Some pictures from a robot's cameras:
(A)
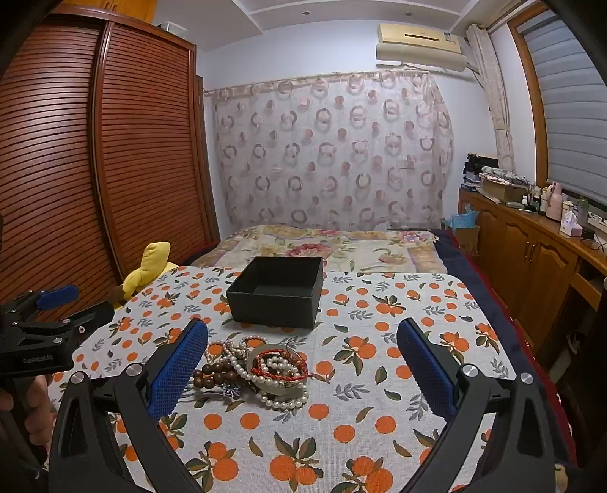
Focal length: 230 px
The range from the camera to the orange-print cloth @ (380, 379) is 23cm.
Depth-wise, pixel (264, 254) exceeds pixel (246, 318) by 94cm.
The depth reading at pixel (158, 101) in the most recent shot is 83cm.
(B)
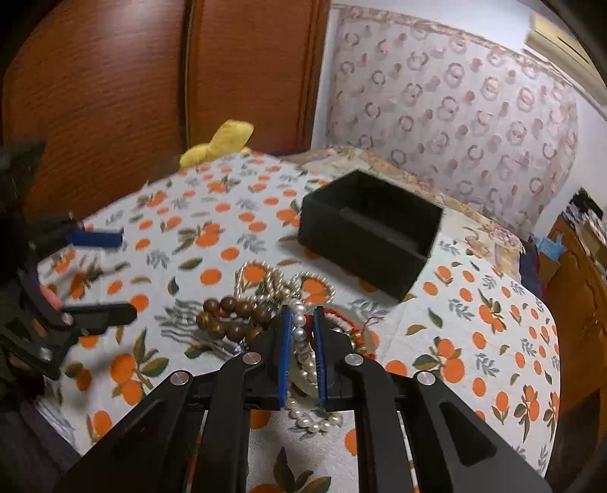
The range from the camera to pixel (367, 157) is 130cm.
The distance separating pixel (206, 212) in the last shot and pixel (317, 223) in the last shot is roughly 16cm.
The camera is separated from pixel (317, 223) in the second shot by 22cm.
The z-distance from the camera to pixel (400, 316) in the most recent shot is 20cm.
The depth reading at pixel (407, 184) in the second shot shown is 116cm.
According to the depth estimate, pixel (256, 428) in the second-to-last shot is 19cm from the camera.
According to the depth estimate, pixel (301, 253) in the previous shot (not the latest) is 130cm from the camera.
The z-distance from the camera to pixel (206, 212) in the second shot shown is 28cm.
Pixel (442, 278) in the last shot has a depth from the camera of 24cm.
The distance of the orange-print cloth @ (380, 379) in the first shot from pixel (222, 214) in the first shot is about 243cm.
